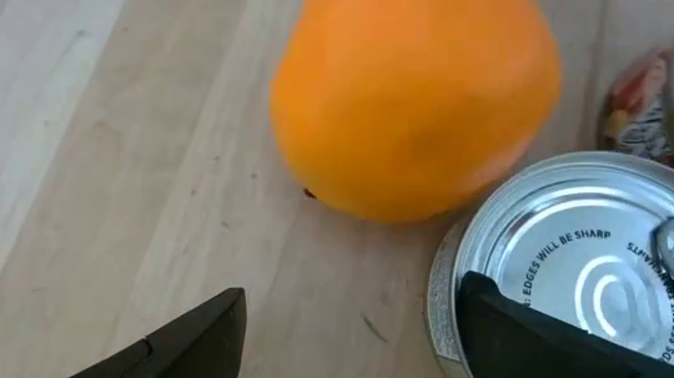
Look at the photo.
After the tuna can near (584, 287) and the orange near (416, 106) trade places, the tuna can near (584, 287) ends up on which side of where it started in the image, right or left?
Left.
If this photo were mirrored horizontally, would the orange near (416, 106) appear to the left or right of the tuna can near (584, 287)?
Right.
